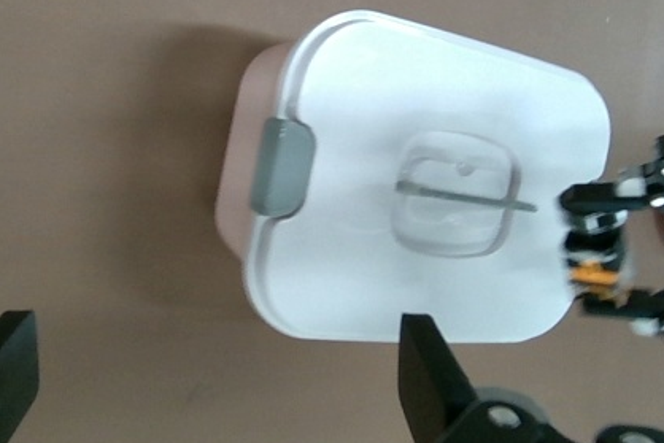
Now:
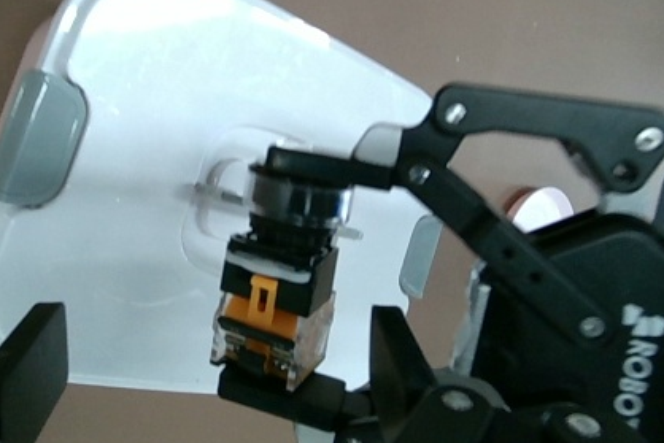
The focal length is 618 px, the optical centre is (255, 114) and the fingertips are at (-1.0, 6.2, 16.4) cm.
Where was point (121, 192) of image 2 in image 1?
[343, 196]
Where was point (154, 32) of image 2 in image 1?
[355, 73]
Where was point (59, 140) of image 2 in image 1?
[298, 168]
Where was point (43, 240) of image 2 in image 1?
[296, 239]
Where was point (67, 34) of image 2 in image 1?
[293, 87]
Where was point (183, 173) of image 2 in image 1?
[386, 175]
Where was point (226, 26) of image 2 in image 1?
[412, 57]
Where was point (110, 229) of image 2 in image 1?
[339, 225]
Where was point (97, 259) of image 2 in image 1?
[333, 248]
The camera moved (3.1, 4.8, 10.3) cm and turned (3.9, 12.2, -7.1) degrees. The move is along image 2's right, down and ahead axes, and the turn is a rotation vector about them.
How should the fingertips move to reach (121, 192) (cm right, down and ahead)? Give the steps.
Same point in image 1: (343, 196)
Lens distortion: small
Corrected for the turn = (343, 196) rotated by (-3.9, -12.2, 7.1) degrees = (198, 241)
Shift in x = 198 − 121 = 77 px
Pixels from centre = 198 − 255 = -57 px
Depth = (focal length × move right − pixels from centre × move ahead) / shift = (618 × 3.1 − (-57) × 10.3) / 77 = (1915.8 − (-587.1)) / 77 = 2502.9 / 77 = 32.5 cm
Right of the camera = (x − centre x) × depth / focal length = (121 − 255) × 32.5 / 618 = -7.0 cm
Down from the camera = (y − centre y) × depth / focal length = (192 − 114) × 32.5 / 618 = 4.1 cm
Offset = (right, down, depth) − fingertips = (-7.0, 4.1, 32.5) − (-1.0, 6.2, 16.4) = (-6.0, -2.1, 16.1) cm
Between the fingers? no
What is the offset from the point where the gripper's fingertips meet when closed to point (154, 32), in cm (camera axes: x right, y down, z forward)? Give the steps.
Same point in image 1: (355, 73)
Lens distortion: small
Corrected for the turn = (355, 73) rotated by (-3.9, -12.2, 7.1) degrees = (224, 120)
Shift in y = 120 − 32 = 88 px
Pixels from centre = 120 − 114 = 6 px
Depth = (focal length × move down − pixels from centre × move ahead) / shift = (618 × 4.8 − 6 × 10.3) / 88 = (2966.4 − 61.8) / 88 = 2904.6 / 88 = 33.0 cm
Right of the camera = (x − centre x) × depth / focal length = (154 − 255) × 33.0 / 618 = -5.4 cm
Down from the camera = (y − centre y) × depth / focal length = (32 − 114) × 33.0 / 618 = -4.4 cm
Offset = (right, down, depth) − fingertips = (-5.4, -4.4, 33.0) − (-1.0, 6.2, 16.4) = (-4.4, -10.6, 16.6) cm
Between the fingers? no
